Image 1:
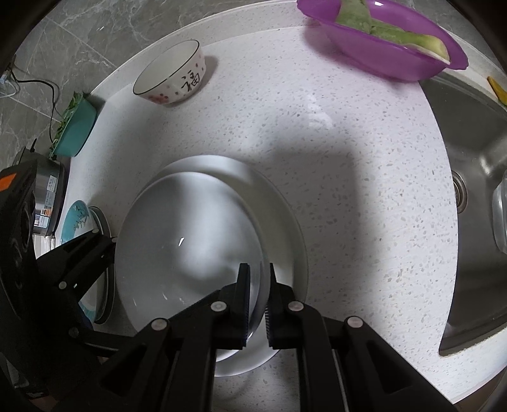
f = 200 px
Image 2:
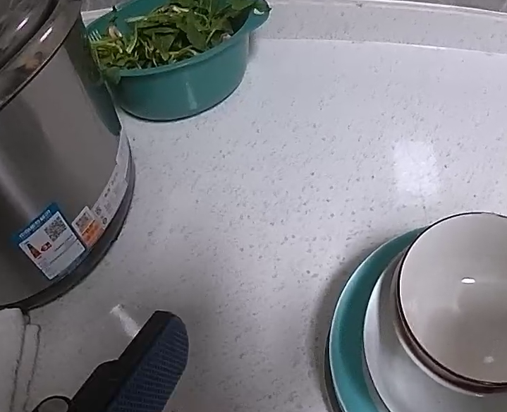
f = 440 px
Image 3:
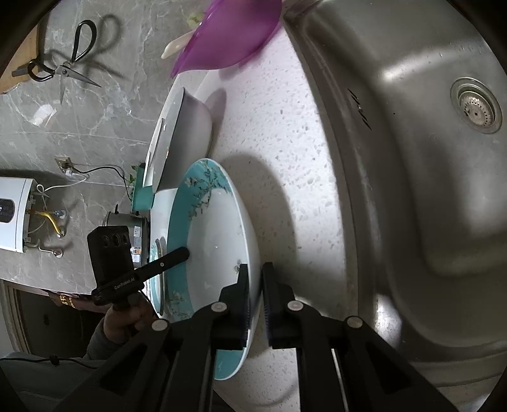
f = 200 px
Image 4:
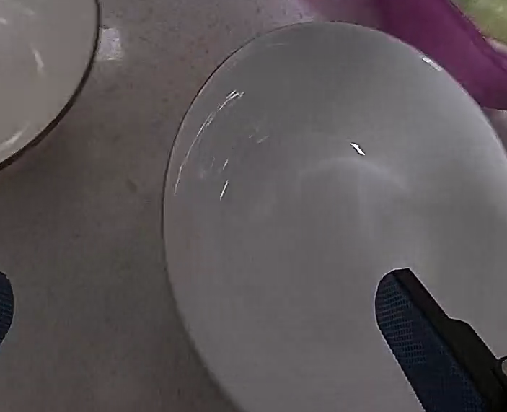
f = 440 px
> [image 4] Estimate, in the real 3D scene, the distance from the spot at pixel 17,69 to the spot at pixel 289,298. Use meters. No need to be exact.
~0.15m
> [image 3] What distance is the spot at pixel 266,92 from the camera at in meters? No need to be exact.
0.15m.
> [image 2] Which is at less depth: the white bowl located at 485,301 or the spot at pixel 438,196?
Going with the white bowl located at 485,301.
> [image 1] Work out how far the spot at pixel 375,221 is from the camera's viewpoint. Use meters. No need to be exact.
Its depth is about 0.14m.
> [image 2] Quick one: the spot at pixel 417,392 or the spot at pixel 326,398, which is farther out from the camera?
The spot at pixel 326,398 is farther.
